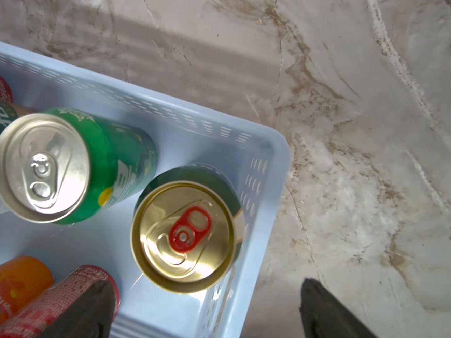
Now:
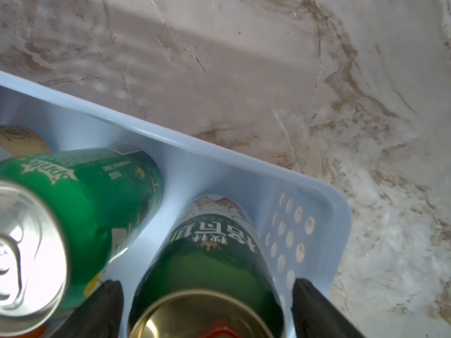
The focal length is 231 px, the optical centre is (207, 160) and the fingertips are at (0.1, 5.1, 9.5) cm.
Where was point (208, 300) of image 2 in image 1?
[187, 189]
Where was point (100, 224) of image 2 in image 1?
[111, 152]
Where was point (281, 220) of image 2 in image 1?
[250, 176]
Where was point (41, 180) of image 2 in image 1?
[72, 118]
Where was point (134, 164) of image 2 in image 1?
[134, 131]
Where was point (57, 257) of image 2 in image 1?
[82, 167]
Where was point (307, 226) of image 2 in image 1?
[263, 168]
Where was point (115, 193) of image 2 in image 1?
[121, 140]
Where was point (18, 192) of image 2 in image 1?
[57, 125]
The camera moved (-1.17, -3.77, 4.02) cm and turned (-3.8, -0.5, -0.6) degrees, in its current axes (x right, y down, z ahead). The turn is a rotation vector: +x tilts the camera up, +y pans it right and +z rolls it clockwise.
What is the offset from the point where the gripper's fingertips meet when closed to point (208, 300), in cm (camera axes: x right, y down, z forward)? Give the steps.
In image 1: (187, 189)
Lens distortion: small
With the camera's turn undone = (187, 189) rotated by (3.8, 0.5, 0.6) degrees = (189, 173)
Parallax in y = 173 - 300 = -127 px
Pixels from centre = 173 - 160 = 13 px
Depth = (focal length * move down - pixels from centre * move ahead) / parallax = (231 * (-3.77) - 13 * 4.02) / (-127) = (-870.87 - 52.26) / (-127) = -923.13 / (-127) = 7.3 cm
Right of the camera ~ 0.0 cm
Down from the camera ~ 4.1 cm
From the fingertips = (right, down, depth) - fingertips = (0.0, 4.1, 7.3) - (0.1, 5.1, 9.5) = (-0.1, -1.0, -2.2) cm
Between the fingers? no
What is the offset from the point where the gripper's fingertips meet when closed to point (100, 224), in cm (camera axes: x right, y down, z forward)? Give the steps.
In image 1: (111, 152)
Lens distortion: small
With the camera's turn undone = (111, 152) rotated by (3.8, 0.5, 0.6) degrees = (113, 136)
Parallax in y = 136 - 224 = -88 px
Pixels from centre = 136 - 160 = -24 px
Depth = (focal length * move down - pixels from centre * move ahead) / parallax = (231 * (-3.77) - (-24) * 4.02) / (-88) = (-870.87 - (-96.48)) / (-88) = -774.39 / (-88) = 8.8 cm
Right of the camera = (x - centre x) * depth / focal length = (100 - 207) * 8.8 / 231 = -4.1 cm
Down from the camera = (y - centre y) * depth / focal length = (224 - 160) * 8.8 / 231 = 2.4 cm
From the fingertips = (right, down, depth) - fingertips = (-4.1, 2.4, 8.8) - (0.1, 5.1, 9.5) = (-4.2, -2.7, -0.7) cm
Between the fingers? no
